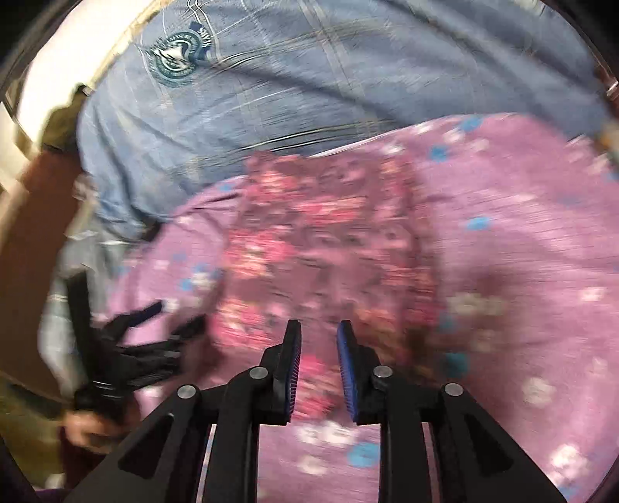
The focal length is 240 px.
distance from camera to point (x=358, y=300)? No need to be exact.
16 centimeters
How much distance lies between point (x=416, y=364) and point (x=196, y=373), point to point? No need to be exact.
21 centimeters
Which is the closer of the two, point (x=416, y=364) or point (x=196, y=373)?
Point (x=416, y=364)
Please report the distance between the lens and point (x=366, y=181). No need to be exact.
22 centimeters
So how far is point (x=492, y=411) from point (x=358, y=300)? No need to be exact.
13 centimeters
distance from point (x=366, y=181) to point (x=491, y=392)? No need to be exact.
21 centimeters
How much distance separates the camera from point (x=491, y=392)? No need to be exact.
11 centimeters
